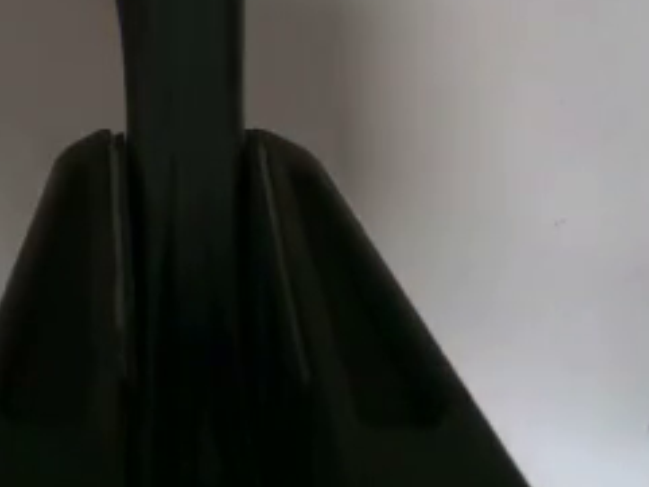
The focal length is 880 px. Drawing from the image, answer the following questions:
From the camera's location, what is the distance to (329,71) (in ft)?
0.564

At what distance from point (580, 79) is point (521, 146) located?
0.016 metres

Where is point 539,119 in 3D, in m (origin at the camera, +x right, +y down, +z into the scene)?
(0.039, -0.024, 0.178)

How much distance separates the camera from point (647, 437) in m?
0.193

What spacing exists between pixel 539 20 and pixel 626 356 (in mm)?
67

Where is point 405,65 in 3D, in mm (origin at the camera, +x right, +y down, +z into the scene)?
(14, -34, 173)

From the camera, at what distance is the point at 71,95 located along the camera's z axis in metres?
0.170

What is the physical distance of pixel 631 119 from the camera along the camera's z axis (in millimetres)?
181

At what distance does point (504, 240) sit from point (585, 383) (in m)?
0.033

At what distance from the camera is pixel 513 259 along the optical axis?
0.601 ft

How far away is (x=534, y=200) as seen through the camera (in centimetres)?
18.1

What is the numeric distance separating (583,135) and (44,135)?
0.341 ft

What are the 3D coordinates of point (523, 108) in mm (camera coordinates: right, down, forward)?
(36, -26, 178)

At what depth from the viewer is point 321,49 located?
0.171m

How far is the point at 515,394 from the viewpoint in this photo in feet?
0.620

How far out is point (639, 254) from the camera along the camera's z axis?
186 millimetres
